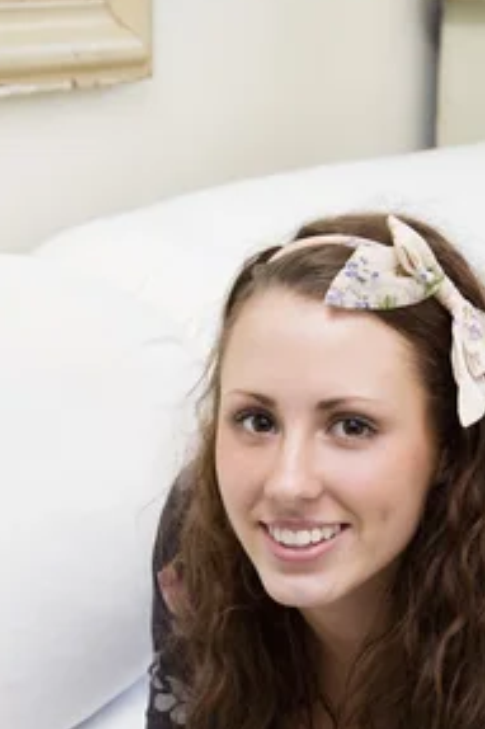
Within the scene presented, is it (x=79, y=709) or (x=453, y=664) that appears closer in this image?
(x=453, y=664)

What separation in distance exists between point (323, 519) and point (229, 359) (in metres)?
0.14

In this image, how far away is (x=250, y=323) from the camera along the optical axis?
117cm

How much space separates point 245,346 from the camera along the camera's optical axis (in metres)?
1.17

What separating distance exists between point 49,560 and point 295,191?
2.29 feet

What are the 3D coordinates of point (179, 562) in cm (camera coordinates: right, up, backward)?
(-5, -14, -130)

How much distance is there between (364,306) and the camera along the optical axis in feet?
3.77

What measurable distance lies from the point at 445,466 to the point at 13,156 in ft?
2.82

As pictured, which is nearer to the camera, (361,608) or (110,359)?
(361,608)

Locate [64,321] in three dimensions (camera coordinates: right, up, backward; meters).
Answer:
(-0.15, 0.04, -1.55)

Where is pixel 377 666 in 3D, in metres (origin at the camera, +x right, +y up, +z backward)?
(0.09, -0.21, -1.22)

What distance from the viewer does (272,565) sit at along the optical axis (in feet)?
3.67

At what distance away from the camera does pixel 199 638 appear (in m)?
1.27

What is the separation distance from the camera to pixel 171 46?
2.12 m

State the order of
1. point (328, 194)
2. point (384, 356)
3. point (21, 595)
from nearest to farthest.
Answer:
point (384, 356) → point (21, 595) → point (328, 194)

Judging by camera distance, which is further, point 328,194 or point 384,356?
point 328,194

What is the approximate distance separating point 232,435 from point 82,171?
2.99 ft

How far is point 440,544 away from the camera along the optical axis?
1.18 m

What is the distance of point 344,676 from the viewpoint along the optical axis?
128 centimetres

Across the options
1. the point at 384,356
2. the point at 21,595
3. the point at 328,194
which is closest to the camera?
the point at 384,356

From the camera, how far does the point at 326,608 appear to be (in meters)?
1.24

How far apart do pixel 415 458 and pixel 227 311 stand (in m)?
0.18

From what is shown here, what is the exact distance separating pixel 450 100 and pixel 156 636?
57.0 inches
